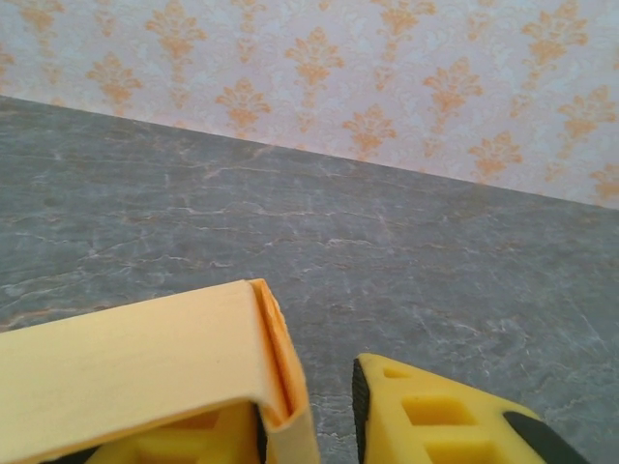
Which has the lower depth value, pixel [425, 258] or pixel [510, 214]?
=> Pixel [425, 258].
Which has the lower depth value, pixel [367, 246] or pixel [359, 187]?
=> Pixel [367, 246].
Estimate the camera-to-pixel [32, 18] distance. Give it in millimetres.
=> 381 millimeters.
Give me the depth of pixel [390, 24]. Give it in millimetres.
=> 354 millimeters.
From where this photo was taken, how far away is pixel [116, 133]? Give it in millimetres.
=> 392 millimeters.
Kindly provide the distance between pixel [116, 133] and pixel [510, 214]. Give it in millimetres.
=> 421 millimeters.
